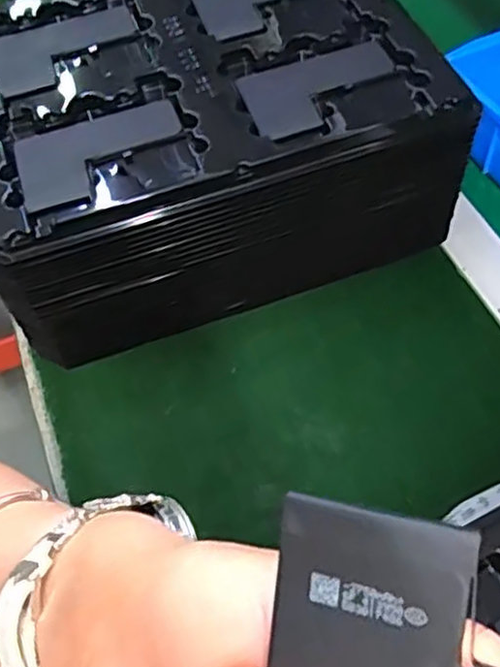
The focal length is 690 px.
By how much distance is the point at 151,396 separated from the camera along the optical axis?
1.478ft

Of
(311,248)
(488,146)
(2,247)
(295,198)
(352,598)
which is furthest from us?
(488,146)

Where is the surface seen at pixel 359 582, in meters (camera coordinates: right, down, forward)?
(0.022, 0.049, 0.140)

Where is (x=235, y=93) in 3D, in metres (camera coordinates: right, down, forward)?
(-0.008, -0.143, 0.399)

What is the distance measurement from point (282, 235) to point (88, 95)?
0.472 feet

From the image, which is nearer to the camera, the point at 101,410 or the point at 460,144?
the point at 460,144

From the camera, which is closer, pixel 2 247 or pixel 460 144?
pixel 2 247

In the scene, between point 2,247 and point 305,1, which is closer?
point 2,247

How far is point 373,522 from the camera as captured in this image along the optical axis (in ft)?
0.454

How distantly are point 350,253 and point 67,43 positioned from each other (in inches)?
9.13

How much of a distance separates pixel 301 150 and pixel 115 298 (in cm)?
14.3

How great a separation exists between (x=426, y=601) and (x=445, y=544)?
12 millimetres

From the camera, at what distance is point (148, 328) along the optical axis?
452 mm

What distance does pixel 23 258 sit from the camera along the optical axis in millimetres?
360

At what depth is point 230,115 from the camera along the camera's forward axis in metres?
0.388

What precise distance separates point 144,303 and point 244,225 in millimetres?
82

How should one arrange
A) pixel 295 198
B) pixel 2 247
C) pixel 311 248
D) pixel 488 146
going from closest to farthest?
pixel 2 247 → pixel 295 198 → pixel 311 248 → pixel 488 146

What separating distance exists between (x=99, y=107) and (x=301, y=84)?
0.403 feet

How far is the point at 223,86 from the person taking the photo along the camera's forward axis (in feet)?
1.326

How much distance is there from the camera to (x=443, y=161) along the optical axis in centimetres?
40.9

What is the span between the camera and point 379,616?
13.9cm

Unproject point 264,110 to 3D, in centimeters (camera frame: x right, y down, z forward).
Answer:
(0.8, -13.0, 38.9)

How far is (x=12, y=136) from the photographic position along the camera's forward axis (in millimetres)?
398
